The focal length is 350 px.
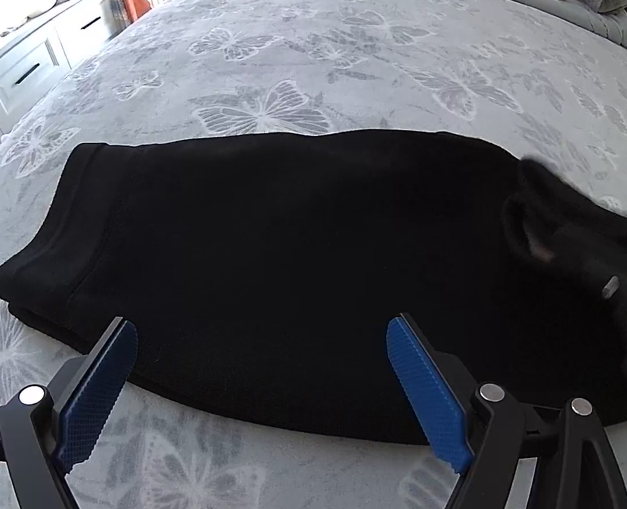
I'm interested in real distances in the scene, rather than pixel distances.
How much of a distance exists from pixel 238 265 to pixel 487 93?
36.9 centimetres

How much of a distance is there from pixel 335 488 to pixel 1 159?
466 mm

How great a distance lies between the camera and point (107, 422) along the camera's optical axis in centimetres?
16.3

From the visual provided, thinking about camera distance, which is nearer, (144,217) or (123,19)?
(144,217)

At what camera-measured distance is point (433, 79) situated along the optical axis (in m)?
0.379

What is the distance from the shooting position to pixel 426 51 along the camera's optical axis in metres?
0.428

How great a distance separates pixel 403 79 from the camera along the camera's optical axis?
0.371 metres

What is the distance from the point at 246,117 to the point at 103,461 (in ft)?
1.003

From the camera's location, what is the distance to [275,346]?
183 millimetres

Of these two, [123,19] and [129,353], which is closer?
[129,353]

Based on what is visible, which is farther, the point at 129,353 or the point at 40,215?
the point at 40,215

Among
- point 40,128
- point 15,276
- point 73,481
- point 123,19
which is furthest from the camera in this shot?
point 123,19

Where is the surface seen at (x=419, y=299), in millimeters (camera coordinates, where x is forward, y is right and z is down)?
(194, 60, 26)

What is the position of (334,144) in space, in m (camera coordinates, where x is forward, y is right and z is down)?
(0.256, 0.017, -0.082)

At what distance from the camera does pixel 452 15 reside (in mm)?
553

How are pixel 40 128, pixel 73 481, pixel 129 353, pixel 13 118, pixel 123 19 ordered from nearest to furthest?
pixel 129 353 < pixel 73 481 < pixel 40 128 < pixel 13 118 < pixel 123 19

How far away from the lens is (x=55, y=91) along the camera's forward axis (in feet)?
1.210

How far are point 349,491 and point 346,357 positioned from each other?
7.4cm

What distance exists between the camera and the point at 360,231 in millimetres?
219

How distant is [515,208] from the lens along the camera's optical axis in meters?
0.220

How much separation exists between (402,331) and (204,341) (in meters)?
0.115

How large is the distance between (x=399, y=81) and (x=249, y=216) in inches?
10.39

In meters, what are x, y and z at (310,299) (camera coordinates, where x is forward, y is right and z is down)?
(0.198, -0.001, 0.025)
